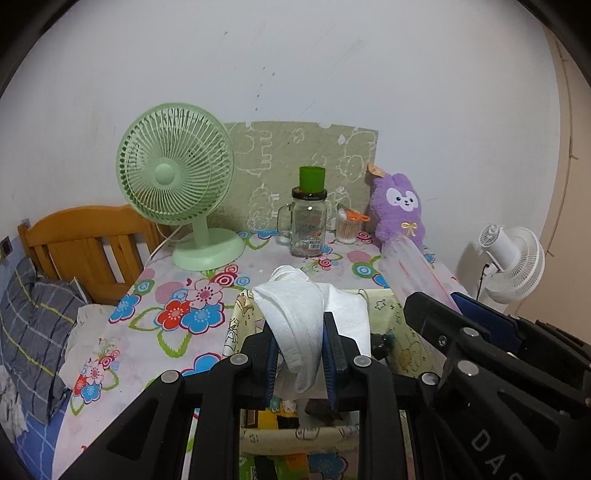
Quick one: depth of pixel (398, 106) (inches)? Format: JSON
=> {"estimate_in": 17.7}
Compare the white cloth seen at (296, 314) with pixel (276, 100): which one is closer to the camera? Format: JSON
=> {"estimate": "white cloth seen at (296, 314)"}
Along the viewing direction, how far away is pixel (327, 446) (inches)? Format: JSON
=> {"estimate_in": 4.6}
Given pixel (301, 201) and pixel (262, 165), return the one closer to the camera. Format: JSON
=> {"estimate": "pixel (301, 201)"}
